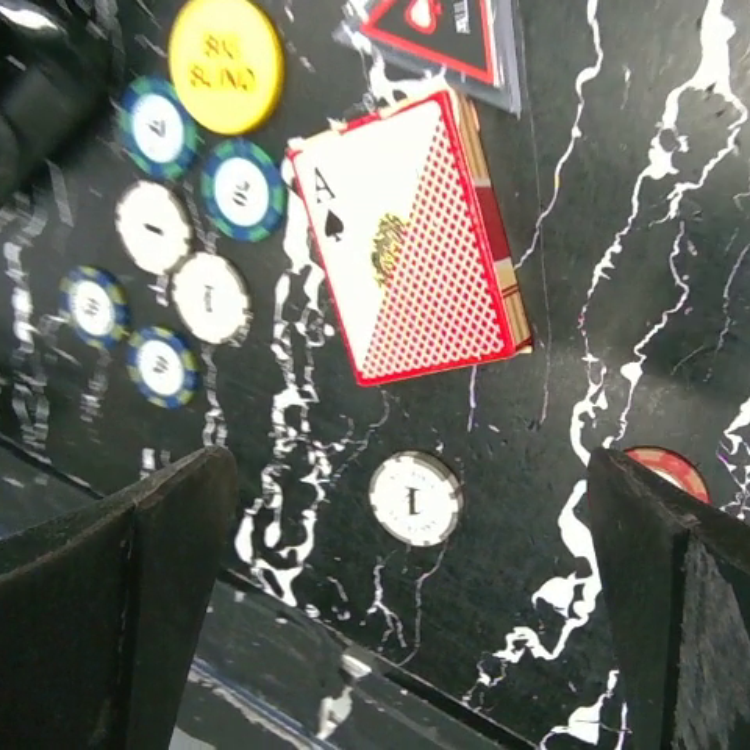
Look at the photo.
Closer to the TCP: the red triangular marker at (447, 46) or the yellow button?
the red triangular marker
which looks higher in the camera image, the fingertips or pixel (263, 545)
the fingertips
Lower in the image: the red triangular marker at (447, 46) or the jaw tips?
the jaw tips
